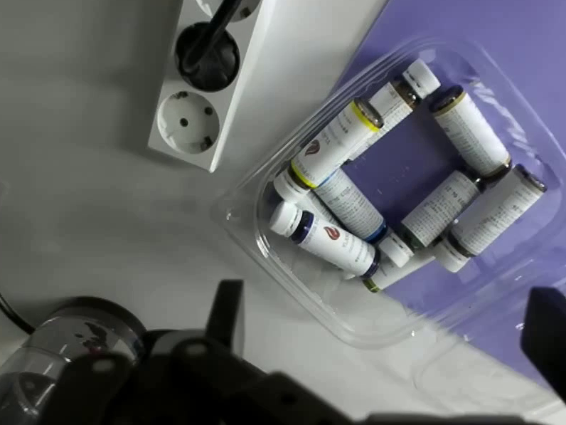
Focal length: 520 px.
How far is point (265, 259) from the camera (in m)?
0.41
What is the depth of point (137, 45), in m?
0.35
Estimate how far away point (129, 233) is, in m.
0.41
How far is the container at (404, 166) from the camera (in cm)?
37.9
